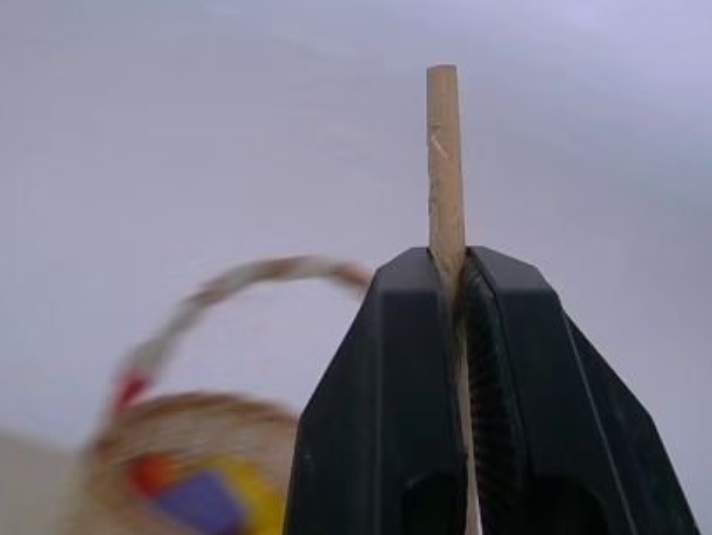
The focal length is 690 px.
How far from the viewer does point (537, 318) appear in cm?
7.4

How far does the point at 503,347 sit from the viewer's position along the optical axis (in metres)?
0.071

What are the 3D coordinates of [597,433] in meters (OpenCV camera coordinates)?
(0.022, 0.015, 0.063)

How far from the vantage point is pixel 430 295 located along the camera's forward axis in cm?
7.4

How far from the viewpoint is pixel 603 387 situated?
6.8 centimetres

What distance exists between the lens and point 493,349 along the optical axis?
73 mm

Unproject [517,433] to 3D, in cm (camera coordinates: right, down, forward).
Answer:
(1.5, 1.5, 6.5)

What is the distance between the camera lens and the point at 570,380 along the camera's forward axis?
0.067 m

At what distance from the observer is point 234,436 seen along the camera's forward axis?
509 millimetres

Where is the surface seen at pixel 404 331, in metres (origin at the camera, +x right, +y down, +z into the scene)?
(0.005, 0.006, 0.070)

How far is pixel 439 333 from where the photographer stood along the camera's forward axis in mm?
70

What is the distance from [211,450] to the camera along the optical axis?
19.40 inches
